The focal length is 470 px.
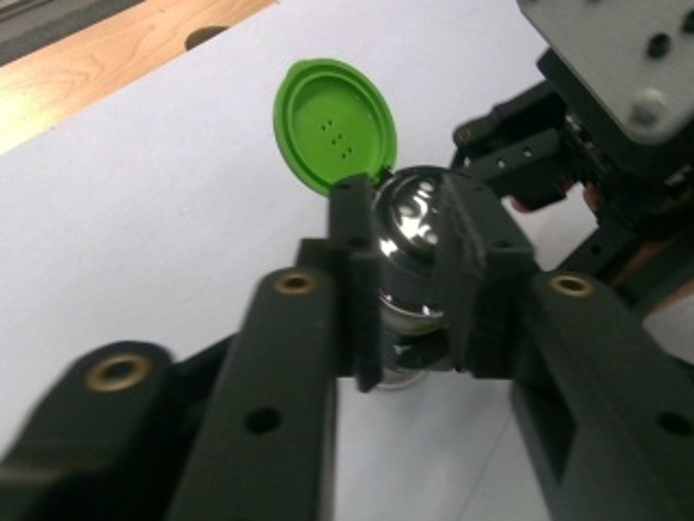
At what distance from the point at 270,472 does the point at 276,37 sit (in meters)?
0.357

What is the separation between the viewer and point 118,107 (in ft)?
0.967

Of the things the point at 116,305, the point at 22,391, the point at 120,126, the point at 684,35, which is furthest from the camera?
the point at 120,126

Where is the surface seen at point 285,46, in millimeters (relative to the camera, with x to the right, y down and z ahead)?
(-44, -156, 343)

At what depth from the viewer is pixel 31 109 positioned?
320mm

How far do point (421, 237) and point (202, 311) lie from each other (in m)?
0.131

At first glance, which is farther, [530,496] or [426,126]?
[426,126]

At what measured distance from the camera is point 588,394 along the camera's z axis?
2.21 inches

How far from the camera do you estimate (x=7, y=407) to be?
19.6 cm

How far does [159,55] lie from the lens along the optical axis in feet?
1.207

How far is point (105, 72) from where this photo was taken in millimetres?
349

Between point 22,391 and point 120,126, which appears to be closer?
point 22,391

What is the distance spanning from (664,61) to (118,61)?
0.371 metres

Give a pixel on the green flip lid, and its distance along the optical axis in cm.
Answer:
(337, 124), 14.6 cm

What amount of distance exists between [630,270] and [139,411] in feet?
0.458

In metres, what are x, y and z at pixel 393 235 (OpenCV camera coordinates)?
(0.013, -0.007, 0.134)

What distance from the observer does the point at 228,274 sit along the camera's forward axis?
0.236m

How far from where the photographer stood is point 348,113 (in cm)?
14.6
